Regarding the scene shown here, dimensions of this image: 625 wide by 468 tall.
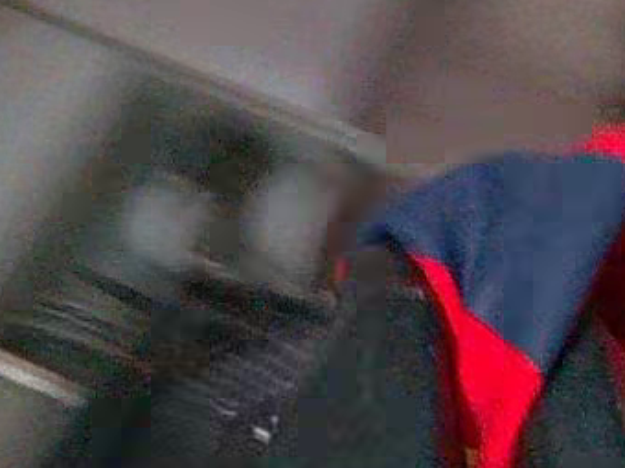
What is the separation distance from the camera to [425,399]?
0.207 ft

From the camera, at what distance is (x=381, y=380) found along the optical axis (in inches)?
2.57

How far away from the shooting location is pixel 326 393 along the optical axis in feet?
0.22

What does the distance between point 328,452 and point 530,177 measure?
0.04 m

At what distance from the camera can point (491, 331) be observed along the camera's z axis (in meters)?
0.07

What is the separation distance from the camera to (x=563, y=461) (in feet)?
0.20

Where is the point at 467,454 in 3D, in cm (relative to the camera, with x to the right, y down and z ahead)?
(1.4, 2.0, 6.9)

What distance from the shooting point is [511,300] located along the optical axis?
0.237 ft

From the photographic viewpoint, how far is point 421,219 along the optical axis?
0.09 m

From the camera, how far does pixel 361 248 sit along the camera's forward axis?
0.295 ft

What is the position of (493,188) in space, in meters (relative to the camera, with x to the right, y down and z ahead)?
(0.021, -0.005, 0.086)

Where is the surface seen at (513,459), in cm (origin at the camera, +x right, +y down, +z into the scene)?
(1.8, 2.0, 6.6)

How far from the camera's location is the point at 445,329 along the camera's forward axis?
72 mm
